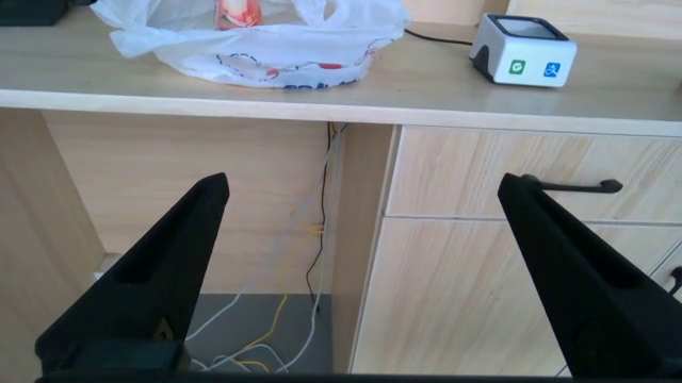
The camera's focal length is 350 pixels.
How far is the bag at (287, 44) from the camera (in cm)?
36.9
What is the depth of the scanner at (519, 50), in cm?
44.0
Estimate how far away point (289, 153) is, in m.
0.92
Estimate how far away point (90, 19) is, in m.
0.59
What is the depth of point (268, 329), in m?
1.17
